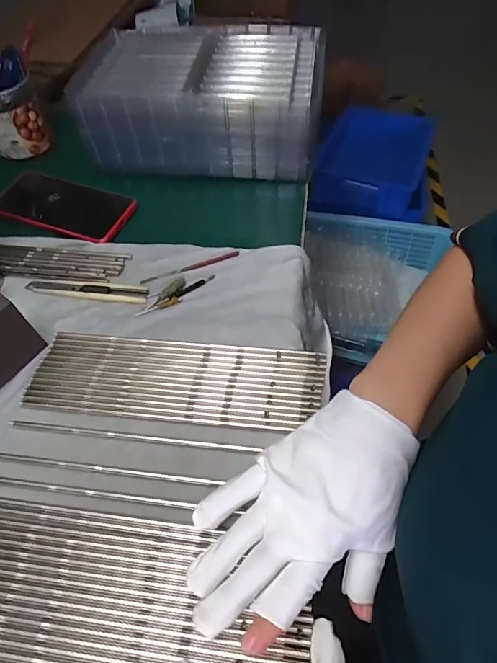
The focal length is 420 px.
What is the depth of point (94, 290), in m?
0.428
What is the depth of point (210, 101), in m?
0.472
